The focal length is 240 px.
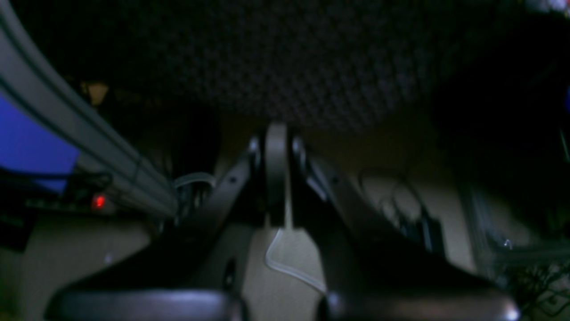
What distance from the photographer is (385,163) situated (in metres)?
0.315

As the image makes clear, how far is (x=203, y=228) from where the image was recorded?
0.064m

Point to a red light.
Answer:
(98,201)

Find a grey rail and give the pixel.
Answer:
(89, 142)

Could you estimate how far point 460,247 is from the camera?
286 mm
